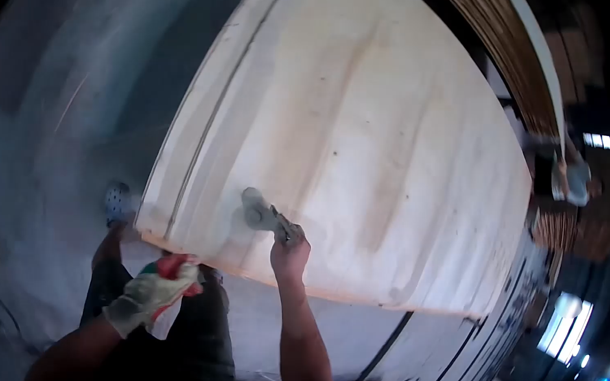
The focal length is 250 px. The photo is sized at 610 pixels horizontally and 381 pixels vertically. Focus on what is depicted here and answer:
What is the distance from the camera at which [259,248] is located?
61.1 cm

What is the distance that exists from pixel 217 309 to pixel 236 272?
148 millimetres

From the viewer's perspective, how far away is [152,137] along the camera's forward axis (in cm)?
102.6

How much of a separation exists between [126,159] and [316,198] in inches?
34.84

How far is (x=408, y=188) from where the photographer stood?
0.80m

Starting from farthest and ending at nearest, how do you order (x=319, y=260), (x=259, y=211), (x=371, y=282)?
(x=371, y=282), (x=319, y=260), (x=259, y=211)

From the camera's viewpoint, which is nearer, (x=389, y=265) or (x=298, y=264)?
(x=298, y=264)

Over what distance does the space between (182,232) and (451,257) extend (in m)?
1.09

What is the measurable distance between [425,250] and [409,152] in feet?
1.28

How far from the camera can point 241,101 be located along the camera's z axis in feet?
1.81

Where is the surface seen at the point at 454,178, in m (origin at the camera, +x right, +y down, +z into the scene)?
(0.625, -0.053, 0.902)

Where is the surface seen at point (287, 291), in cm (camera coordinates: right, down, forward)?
(-3.0, 19.7, 45.6)

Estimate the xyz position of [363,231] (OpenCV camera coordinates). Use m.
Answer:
(0.182, 0.123, 0.748)

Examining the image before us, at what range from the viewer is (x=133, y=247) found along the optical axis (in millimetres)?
948

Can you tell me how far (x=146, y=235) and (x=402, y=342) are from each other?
2.27 metres

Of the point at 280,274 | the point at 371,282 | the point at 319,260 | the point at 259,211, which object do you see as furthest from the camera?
the point at 371,282

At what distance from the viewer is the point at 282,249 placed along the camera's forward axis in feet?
1.59

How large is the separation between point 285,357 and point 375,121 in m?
0.66

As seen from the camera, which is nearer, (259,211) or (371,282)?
(259,211)

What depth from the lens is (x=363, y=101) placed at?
2.280 ft

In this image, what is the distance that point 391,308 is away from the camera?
871 millimetres

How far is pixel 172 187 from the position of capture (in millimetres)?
525

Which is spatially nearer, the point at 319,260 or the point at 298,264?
the point at 298,264
